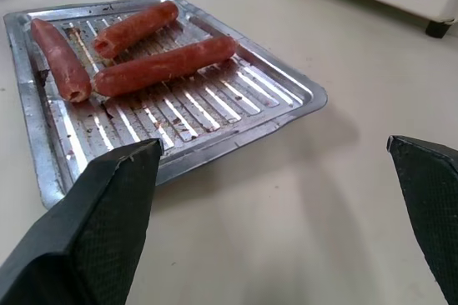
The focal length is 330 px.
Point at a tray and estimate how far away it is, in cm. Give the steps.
Pixel: (204, 115)
Endpoints: (24, 111), (276, 59)
Apparent size = √((276 − 24)² + (111 − 59)²) = 257 px
True size ≈ 14.6 cm
Depth = focal length × true size ÷ apparent size = 330 × 14.6 ÷ 257 = 18.7 cm
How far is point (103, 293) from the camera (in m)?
0.06
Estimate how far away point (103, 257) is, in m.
0.06
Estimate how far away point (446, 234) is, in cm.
7.2
